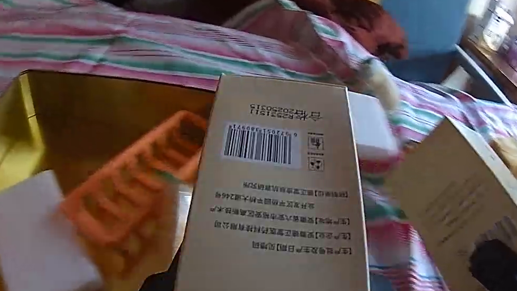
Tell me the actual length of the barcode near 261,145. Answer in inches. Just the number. 0.9
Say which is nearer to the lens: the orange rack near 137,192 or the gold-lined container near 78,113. orange rack
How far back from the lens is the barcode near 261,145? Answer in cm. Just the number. 10.0
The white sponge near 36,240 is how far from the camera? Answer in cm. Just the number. 15.8
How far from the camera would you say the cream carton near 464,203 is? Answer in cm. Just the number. 12.5
